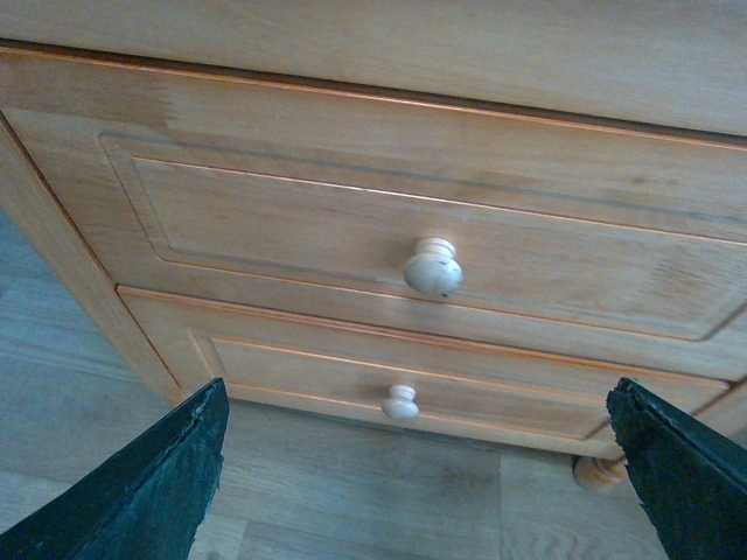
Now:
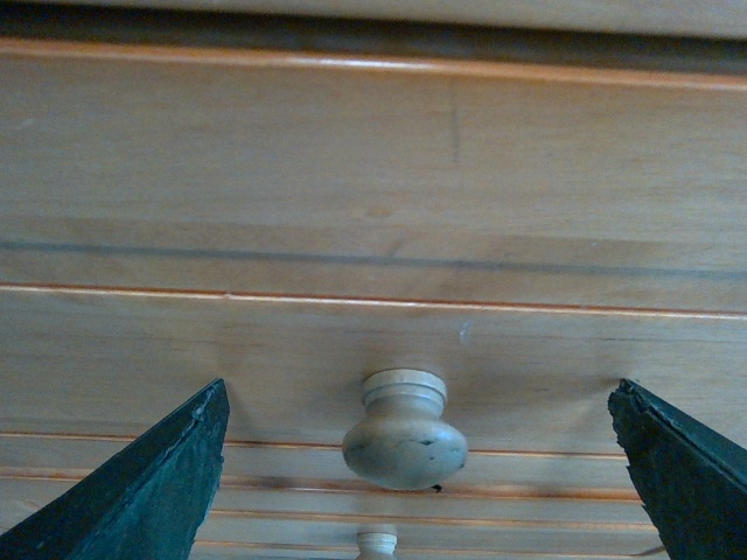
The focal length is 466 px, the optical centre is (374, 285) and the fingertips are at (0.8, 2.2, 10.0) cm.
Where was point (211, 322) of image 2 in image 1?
[355, 202]
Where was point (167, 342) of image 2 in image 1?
[328, 211]
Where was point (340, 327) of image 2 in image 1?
[410, 209]
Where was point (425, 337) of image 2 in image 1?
[447, 219]
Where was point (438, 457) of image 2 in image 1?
[447, 271]
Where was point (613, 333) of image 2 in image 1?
[531, 224]
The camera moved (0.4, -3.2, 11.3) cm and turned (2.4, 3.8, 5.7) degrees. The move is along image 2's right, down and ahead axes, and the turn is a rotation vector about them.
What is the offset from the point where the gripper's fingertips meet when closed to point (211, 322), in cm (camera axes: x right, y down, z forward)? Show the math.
Match in image 1: (355, 202)
Lens distortion: small
With the camera's turn undone = (355, 202) rotated by (-2.4, -3.8, -5.7) degrees = (317, 225)
Parallax in x = 317 - 211 = 106 px
Pixels from centre = 317 - 374 = -57 px
Depth = (focal length * move right - pixels from centre * move ahead) / parallax = (466 * 0.4 - (-57) * 11.3) / 106 = (186.4 - (-644.1)) / 106 = 830.5 / 106 = 7.8 cm
Right of the camera = (x - centre x) * depth / focal length = (211 - 374) * 7.8 / 466 = -2.7 cm
Down from the camera = (y - centre y) * depth / focal length = (322 - 285) * 7.8 / 466 = 0.6 cm
Offset = (right, down, depth) - fingertips = (-2.7, 0.6, 7.8) - (0.8, 2.2, 10.0) = (-3.5, -1.6, -2.2) cm
Would the fingertips close on that exact spot? no
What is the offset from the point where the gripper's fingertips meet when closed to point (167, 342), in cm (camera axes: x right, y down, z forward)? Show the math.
Match in image 1: (328, 211)
Lens distortion: small
With the camera's turn undone = (328, 211) rotated by (-2.4, -3.8, -5.7) degrees = (291, 237)
Parallax in x = 291 - 167 = 124 px
Pixels from centre = 291 - 374 = -83 px
Depth = (focal length * move right - pixels from centre * move ahead) / parallax = (466 * 0.4 - (-83) * 11.3) / 124 = (186.4 - (-937.9)) / 124 = 1124.3 / 124 = 9.1 cm
Right of the camera = (x - centre x) * depth / focal length = (167 - 374) * 9.1 / 466 = -4.0 cm
Down from the camera = (y - centre y) * depth / focal length = (342 - 285) * 9.1 / 466 = 1.1 cm
Offset = (right, down, depth) - fingertips = (-4.0, 1.1, 9.1) - (0.8, 2.2, 10.0) = (-4.8, -1.1, -0.9) cm
Would the fingertips close on that exact spot? maybe
